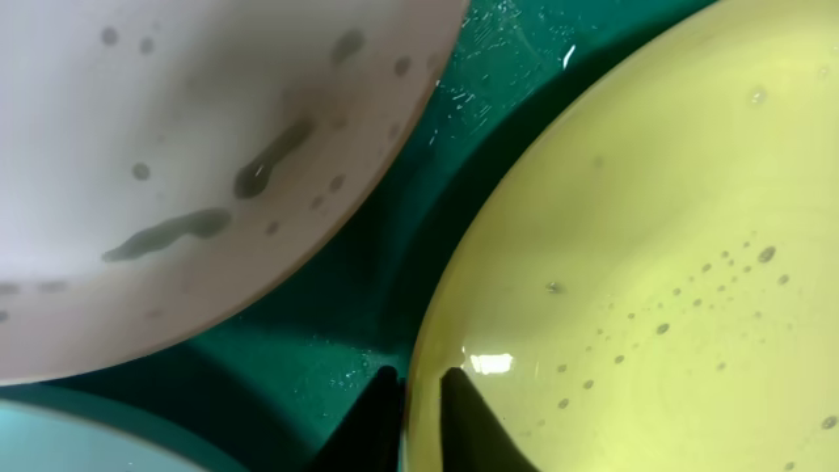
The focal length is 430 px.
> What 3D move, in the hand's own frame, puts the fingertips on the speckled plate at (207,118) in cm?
left by 4.0 cm / up by 5.7 cm / forward by 1.3 cm
